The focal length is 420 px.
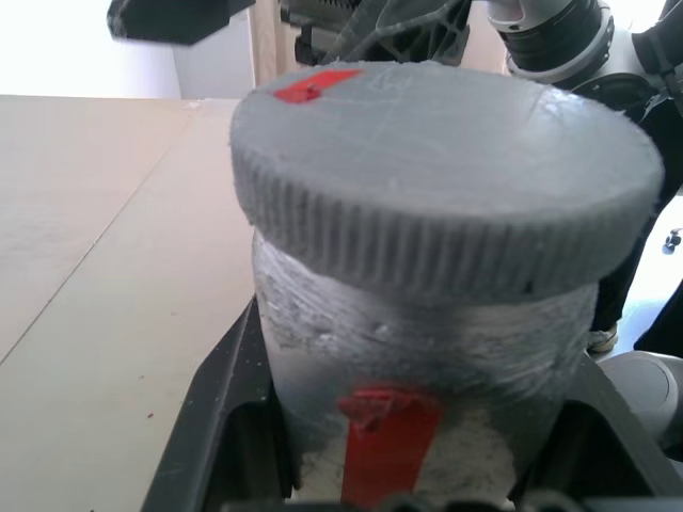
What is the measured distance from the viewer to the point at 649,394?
31.5 centimetres

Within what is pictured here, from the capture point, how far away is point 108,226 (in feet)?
1.208

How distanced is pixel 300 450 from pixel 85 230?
0.370 metres

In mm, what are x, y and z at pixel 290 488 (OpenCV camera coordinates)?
(-8, 37, 67)

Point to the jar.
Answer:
[426, 340]

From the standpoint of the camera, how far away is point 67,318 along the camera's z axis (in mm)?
279

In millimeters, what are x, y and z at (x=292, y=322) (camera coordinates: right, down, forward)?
(-6, 9, 56)

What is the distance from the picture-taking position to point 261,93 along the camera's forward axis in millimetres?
63

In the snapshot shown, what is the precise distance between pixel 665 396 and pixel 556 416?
13.06 inches

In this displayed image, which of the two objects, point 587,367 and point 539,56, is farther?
point 539,56

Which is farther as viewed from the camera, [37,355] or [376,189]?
[37,355]

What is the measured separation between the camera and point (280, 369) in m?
0.060

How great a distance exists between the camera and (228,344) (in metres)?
0.069

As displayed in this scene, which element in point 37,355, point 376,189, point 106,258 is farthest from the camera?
point 106,258

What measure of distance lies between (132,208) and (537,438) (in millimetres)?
405

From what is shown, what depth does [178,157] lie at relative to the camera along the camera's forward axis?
0.487 metres

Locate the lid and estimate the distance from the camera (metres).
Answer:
[444, 181], 0.051 metres

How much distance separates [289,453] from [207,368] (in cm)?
1.9

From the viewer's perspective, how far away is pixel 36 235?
1.159 ft
